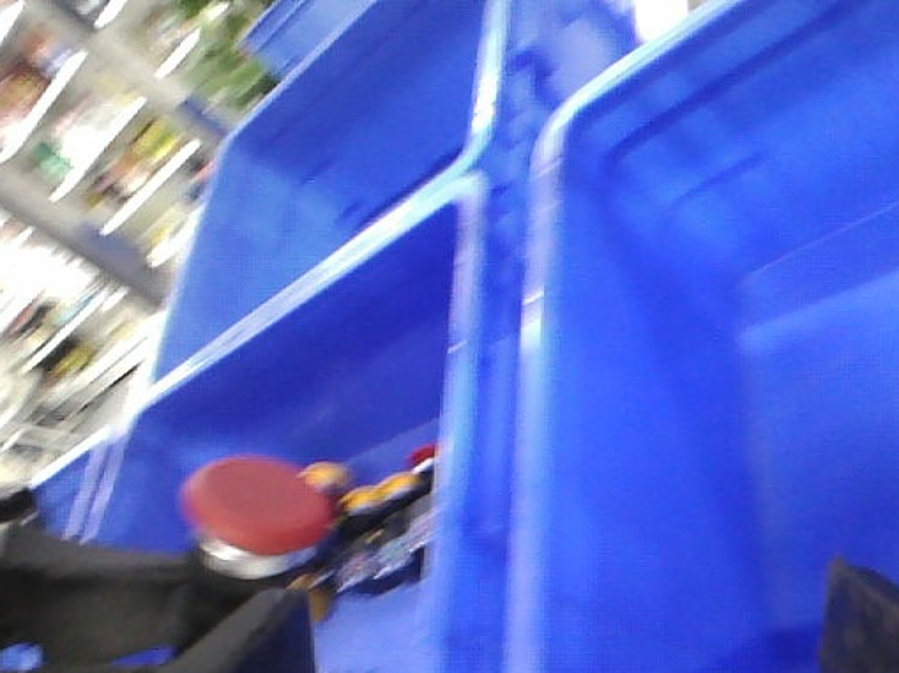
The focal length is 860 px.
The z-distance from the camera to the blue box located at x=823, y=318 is 45.5 cm.
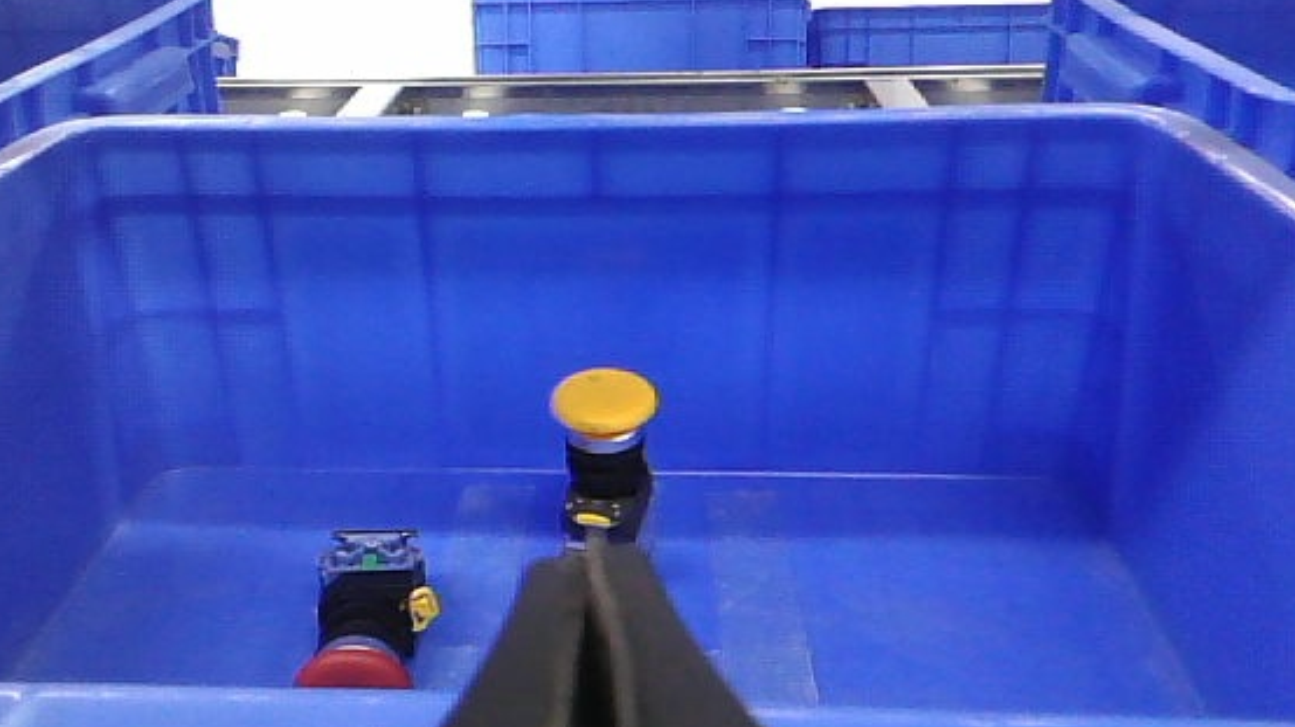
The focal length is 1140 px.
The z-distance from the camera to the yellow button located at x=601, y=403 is 40.0 cm.
